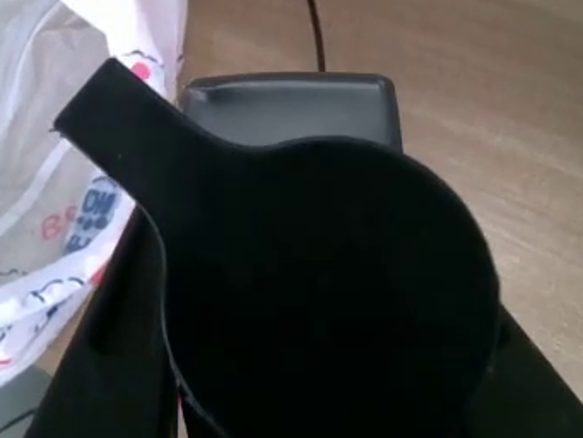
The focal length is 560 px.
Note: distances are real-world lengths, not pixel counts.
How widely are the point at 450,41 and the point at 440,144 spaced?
0.079 metres

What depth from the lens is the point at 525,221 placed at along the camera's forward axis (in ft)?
1.208

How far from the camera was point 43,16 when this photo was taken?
388 mm

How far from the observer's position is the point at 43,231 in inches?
14.20

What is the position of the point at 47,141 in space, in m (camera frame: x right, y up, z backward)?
(-0.172, 0.055, -0.376)

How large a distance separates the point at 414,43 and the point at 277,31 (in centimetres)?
9.7

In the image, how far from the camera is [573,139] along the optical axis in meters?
0.384

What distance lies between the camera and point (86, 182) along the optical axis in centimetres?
37.2

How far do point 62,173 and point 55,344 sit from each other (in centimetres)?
11.8

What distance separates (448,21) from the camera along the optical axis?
1.343 feet

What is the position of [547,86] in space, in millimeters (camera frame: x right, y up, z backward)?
(170, 89, -394)

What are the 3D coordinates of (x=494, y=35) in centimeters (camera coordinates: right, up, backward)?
(14.0, 12.8, -40.6)

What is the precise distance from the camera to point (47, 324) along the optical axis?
1.065 ft

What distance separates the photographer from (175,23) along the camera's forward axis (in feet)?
1.117

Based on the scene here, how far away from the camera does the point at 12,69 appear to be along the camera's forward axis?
0.382 m

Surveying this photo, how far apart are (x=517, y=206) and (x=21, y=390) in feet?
3.242

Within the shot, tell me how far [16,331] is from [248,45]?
0.825ft

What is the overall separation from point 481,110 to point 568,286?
0.124m
